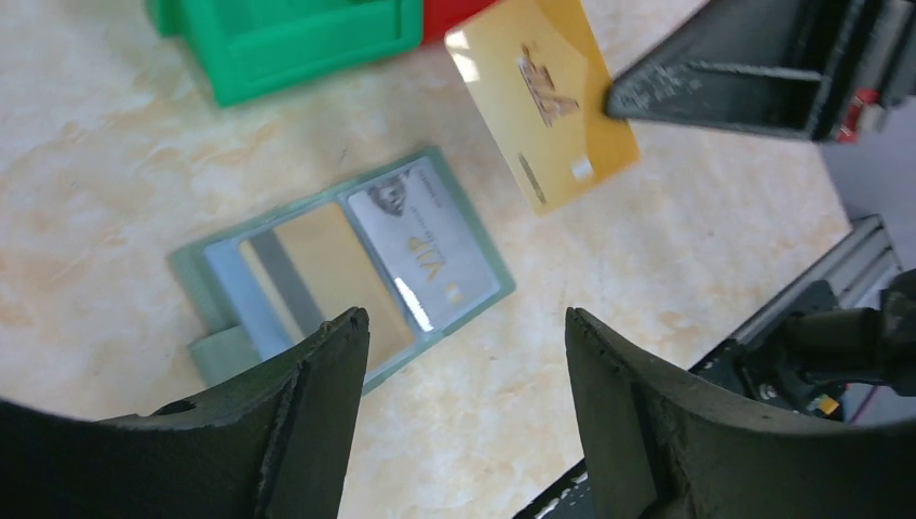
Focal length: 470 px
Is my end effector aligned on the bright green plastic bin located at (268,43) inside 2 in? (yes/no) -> no
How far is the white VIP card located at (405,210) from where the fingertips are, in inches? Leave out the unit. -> 5.2
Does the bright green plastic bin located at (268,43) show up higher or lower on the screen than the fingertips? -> higher
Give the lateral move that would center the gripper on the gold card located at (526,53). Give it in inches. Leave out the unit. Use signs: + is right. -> 1.0
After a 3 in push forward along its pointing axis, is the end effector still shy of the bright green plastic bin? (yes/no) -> yes
